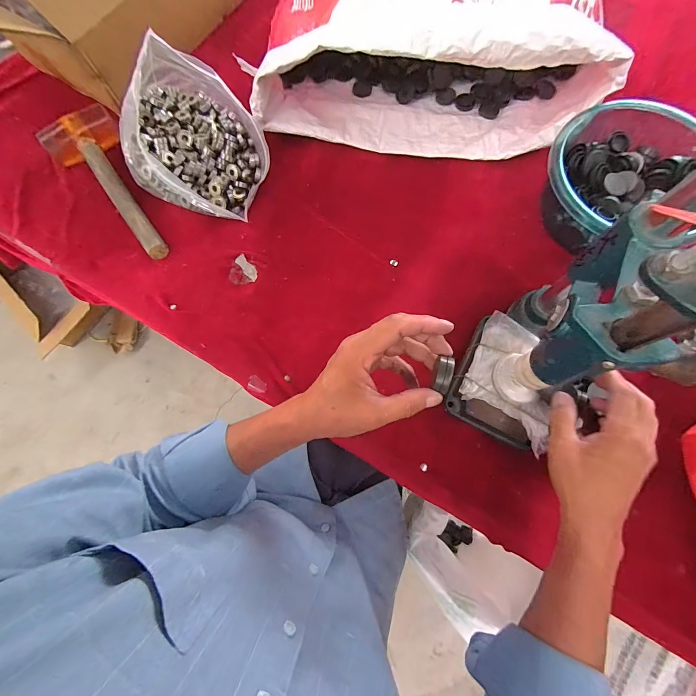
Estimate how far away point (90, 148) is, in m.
0.481
